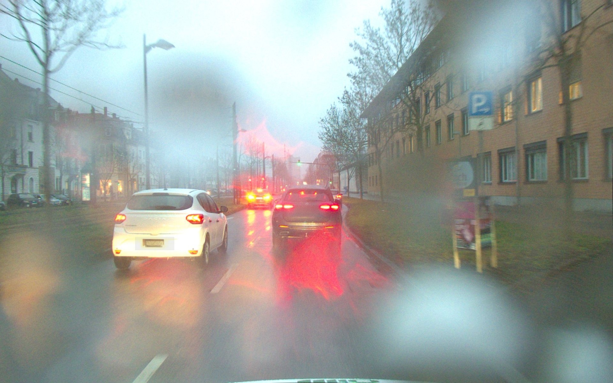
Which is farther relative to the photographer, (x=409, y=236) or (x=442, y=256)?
(x=409, y=236)

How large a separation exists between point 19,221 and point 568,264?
27287 millimetres

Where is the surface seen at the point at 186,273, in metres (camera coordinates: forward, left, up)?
(8.86, 2.14, -1.40)

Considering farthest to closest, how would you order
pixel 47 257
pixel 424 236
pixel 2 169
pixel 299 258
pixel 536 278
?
1. pixel 2 169
2. pixel 424 236
3. pixel 299 258
4. pixel 47 257
5. pixel 536 278

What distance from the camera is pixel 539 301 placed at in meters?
6.80

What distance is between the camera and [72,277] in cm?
850

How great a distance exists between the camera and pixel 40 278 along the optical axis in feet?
27.9

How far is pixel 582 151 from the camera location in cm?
2382

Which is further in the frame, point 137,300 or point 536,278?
point 137,300

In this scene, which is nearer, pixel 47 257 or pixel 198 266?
pixel 198 266

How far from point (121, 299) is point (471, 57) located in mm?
7059

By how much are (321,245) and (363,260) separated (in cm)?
111

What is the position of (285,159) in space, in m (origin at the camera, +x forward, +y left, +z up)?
(12.83, 0.64, 0.69)

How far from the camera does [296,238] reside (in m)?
12.9

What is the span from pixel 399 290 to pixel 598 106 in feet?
59.2

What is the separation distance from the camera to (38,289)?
8.14m

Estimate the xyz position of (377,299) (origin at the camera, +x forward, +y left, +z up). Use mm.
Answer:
(7408, -947, -1526)

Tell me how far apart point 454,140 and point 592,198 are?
1648 centimetres

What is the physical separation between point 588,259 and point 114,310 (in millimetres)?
8705

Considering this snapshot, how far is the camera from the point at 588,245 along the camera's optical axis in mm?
11217

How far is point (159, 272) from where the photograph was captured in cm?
876

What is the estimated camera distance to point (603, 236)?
41.6ft

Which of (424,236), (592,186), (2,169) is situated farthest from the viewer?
(2,169)
